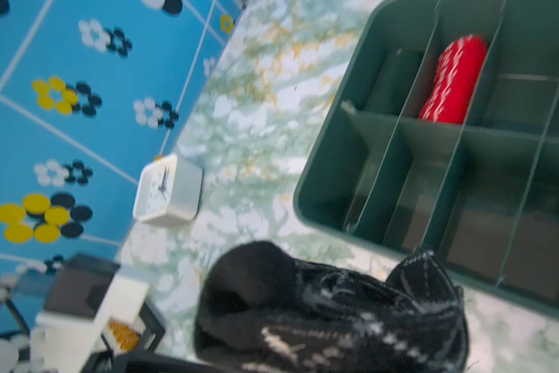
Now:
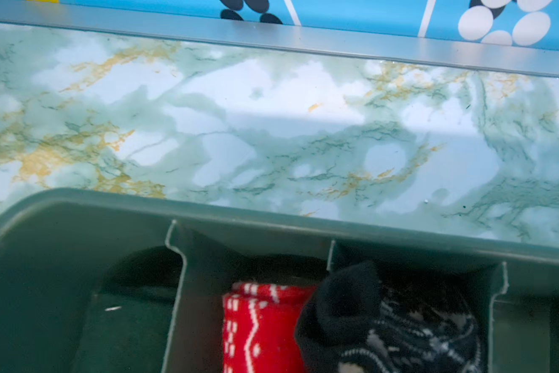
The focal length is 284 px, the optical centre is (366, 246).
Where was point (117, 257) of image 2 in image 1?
[401, 39]
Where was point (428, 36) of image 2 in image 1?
out of view
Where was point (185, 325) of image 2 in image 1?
[433, 47]
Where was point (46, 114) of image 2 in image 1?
[350, 19]
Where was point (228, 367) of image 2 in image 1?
[445, 68]
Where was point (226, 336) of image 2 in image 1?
[445, 60]
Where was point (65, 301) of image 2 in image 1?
[384, 48]
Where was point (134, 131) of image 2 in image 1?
hidden
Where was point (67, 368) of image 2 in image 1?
[379, 73]
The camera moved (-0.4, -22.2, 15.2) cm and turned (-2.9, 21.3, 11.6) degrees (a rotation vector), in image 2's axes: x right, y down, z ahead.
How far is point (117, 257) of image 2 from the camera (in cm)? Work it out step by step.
Same point in image 1: (401, 39)
Lens distortion: small, but non-square pixels can throw off triangulation
Estimated depth ≈ 12.8 cm
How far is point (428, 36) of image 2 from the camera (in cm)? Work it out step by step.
Same point in image 1: out of view, so can't triangulate
Estimated depth ≈ 22.9 cm
